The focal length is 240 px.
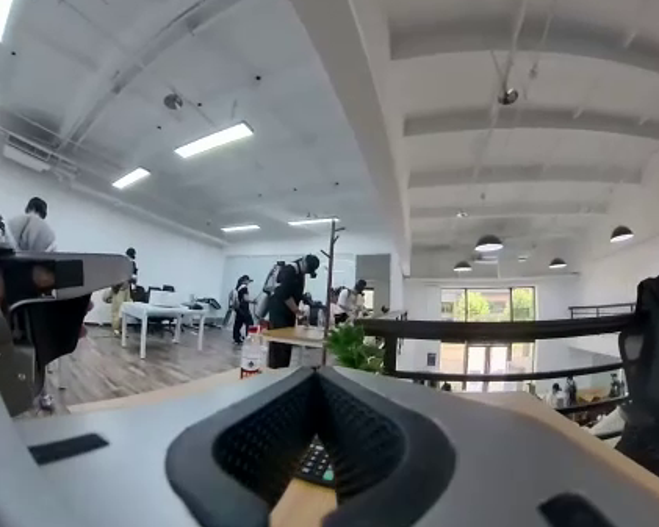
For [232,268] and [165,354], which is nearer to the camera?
[165,354]

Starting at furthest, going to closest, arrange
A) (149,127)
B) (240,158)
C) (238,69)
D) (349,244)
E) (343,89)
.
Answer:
(349,244) → (240,158) → (149,127) → (238,69) → (343,89)

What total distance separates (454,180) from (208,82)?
15.880 feet

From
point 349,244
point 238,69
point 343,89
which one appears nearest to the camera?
point 343,89

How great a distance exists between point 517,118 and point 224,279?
8.045 metres

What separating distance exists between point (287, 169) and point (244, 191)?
1.691m

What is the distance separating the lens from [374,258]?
6306 millimetres

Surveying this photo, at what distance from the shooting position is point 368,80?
100.9 cm

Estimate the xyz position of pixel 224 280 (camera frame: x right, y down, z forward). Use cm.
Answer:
(-328.9, 55.9, 701.8)

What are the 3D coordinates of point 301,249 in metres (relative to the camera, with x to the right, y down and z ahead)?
(-0.799, -0.400, 6.677)

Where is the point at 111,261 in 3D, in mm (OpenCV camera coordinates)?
(-175, 0, 149)

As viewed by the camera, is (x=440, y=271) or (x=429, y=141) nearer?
(x=429, y=141)

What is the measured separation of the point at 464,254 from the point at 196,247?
7.876m

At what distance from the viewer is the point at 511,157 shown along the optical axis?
3.750 metres

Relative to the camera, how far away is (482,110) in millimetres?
2897

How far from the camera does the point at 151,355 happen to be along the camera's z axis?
3118mm

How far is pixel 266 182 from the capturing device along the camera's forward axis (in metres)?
5.395

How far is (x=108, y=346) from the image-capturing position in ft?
9.668

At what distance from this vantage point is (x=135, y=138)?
3.353m

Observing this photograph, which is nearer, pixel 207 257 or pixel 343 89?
pixel 343 89

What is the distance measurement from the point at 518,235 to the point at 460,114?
476.1 centimetres

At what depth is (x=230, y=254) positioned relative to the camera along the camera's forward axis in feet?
23.496

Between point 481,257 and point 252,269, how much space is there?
265.79 inches
